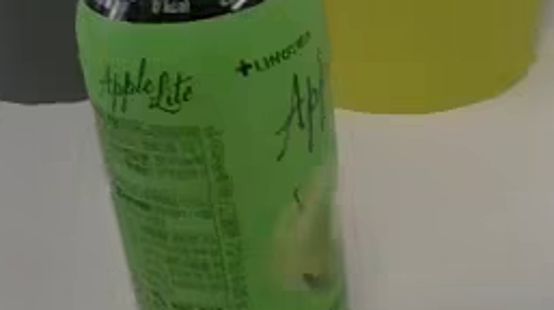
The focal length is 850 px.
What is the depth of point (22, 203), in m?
0.409
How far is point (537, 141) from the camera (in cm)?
41.3
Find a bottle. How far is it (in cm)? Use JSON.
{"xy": [205, 61], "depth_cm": 18.7}
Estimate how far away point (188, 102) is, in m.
0.190
